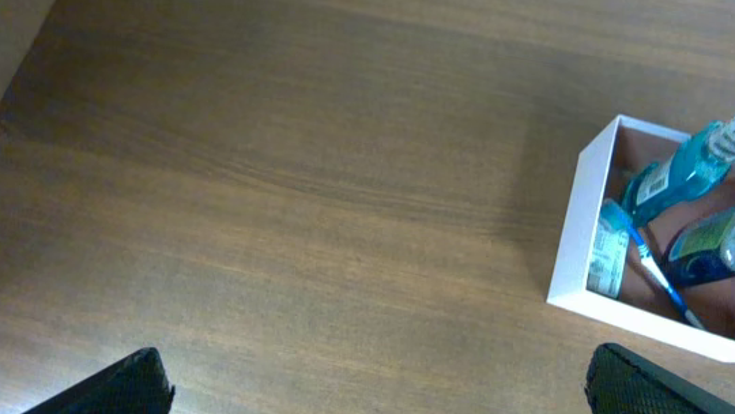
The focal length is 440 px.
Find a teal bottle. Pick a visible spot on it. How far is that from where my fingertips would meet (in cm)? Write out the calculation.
Where the fingertips would meet: pixel (381, 370), depth ≈ 9.5 cm
Teal bottle: pixel (677, 180), depth ≈ 40.8 cm
Ahead = object depth - fingertip depth = 40.8 - 9.5 = 31.3 cm
Right of the fingertips ≈ 27.2 cm
Down from the fingertips ≈ -6.5 cm
Total distance = √(ahead² + right² + down²) = √(31.3² + 27.2² + (-6.5)²) = 42.0 cm
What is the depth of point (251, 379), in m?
0.458
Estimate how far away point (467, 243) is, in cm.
50.2
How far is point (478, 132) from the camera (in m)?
0.545
